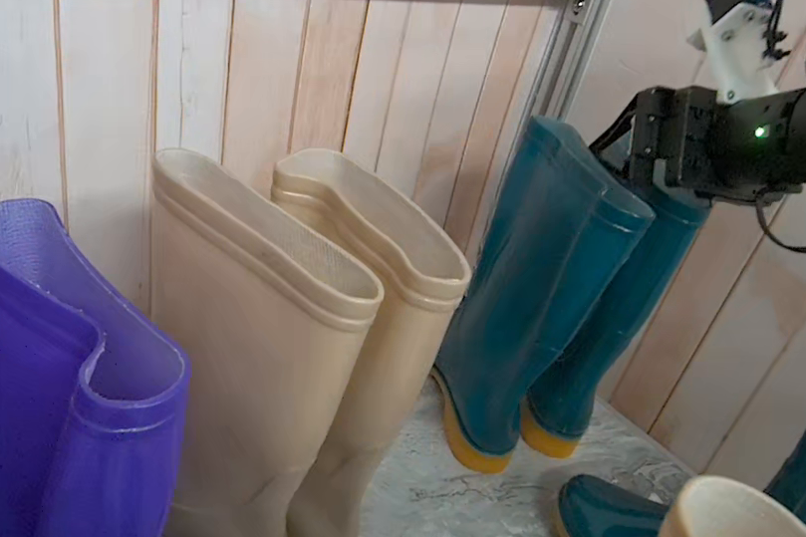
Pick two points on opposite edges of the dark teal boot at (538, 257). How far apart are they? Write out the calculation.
Actual span ≈ 25.5 cm
Edges: (444, 416), (596, 161)
Span in pixels = √((596 − 444)² + (416 − 161)²) = 297 px
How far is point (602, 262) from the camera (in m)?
0.48
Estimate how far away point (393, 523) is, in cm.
54.2
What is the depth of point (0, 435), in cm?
30.6
